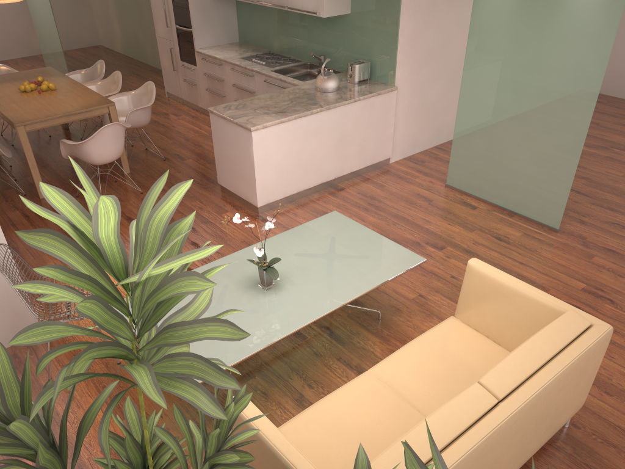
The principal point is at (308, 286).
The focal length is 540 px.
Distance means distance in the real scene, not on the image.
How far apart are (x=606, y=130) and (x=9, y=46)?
1091 centimetres

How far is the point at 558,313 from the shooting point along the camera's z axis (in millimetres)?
2873

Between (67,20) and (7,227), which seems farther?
(67,20)

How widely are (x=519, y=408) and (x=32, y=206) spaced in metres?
2.00

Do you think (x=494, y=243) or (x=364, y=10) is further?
(x=364, y=10)

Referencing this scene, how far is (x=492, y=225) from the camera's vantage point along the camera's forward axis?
203 inches

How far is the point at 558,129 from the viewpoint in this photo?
184 inches

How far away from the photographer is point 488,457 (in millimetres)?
2307

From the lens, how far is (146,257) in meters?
1.46

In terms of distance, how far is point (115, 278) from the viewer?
1423 mm

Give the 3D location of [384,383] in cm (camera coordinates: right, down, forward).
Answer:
(42, 54, 298)

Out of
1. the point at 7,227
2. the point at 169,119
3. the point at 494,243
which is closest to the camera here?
the point at 494,243

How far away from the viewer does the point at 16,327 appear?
12.5ft

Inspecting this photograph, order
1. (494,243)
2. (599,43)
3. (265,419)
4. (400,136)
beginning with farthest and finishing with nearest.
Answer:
(400,136), (494,243), (599,43), (265,419)

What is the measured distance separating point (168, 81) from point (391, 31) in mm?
4166

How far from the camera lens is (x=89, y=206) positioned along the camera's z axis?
4.77 feet

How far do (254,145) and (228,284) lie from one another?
1984mm

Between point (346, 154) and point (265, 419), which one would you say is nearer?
point (265, 419)

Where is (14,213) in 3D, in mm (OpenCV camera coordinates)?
(-2996, -749, 5497)

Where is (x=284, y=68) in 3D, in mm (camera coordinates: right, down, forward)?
(-295, -2643, 6530)

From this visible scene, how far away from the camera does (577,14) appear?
13.8ft

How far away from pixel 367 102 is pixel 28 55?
28.8 ft

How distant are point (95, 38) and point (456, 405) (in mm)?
12276
